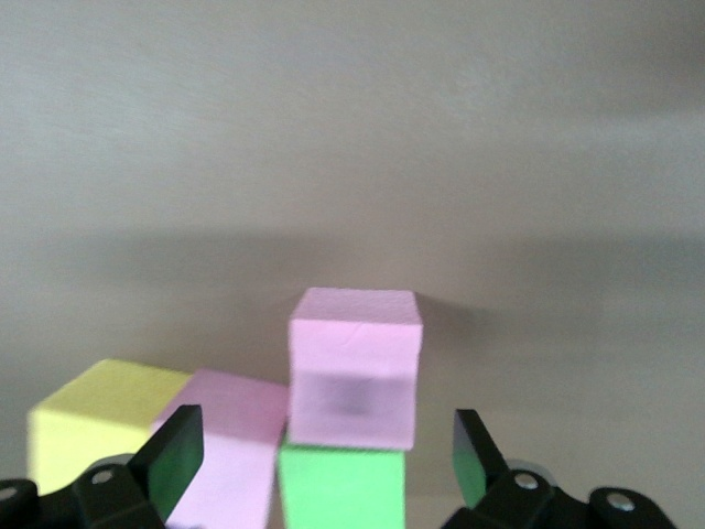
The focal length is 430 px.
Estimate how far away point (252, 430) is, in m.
0.216
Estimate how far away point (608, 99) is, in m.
0.213
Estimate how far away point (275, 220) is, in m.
0.236
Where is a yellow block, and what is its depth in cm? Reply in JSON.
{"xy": [99, 418], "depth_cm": 20.8}
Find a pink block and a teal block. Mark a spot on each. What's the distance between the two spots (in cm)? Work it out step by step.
Pink block: at (354, 338), depth ≈ 18.6 cm
Teal block: at (334, 487), depth ≈ 20.5 cm
Gap in the image plane ≈ 7.6 cm
Depth gap = 20.5 - 18.6 = 1.9 cm
Distance = √(gap in the image plane² + depth gap²) = √(7.6² + 1.9²) = 7.8 cm
